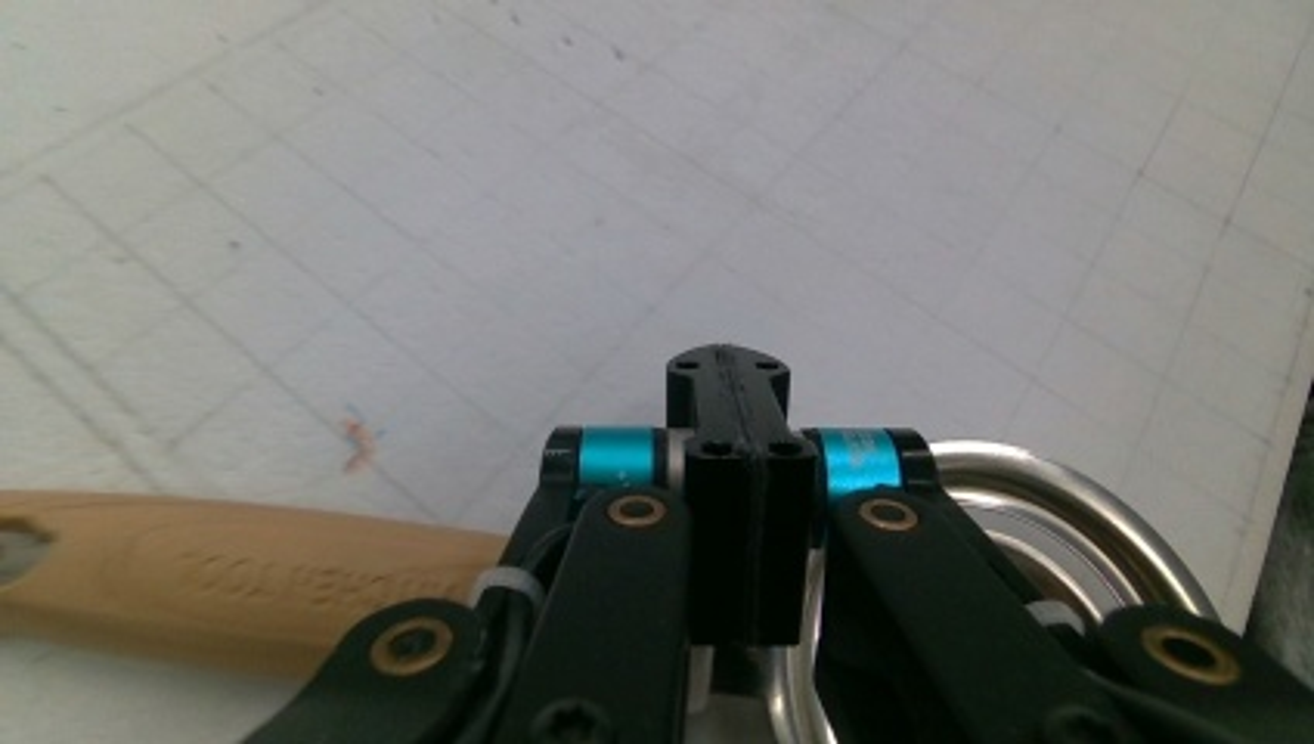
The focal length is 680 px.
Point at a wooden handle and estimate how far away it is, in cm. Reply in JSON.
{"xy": [202, 581], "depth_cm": 9.7}
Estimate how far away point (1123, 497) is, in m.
0.13
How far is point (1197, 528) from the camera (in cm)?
13.0
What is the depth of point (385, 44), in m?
0.17
